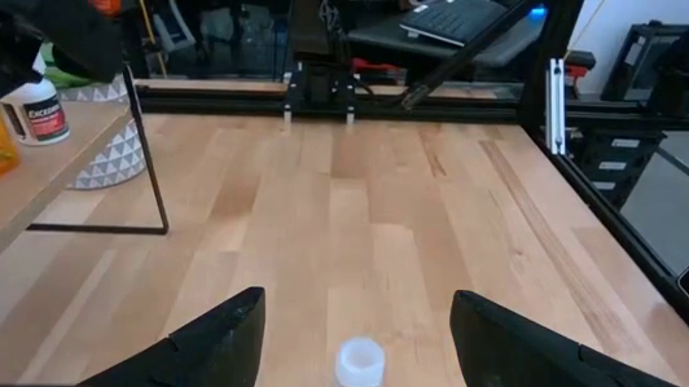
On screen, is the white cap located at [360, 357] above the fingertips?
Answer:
No.
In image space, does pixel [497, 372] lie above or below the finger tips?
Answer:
Pixel [497, 372] appears below the finger tips in the frame.
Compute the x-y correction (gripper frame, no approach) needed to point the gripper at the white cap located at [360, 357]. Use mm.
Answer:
You'd move 15 mm to the right and 115 mm down.
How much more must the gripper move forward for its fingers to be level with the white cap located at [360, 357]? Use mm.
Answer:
About 139 mm along the axis.
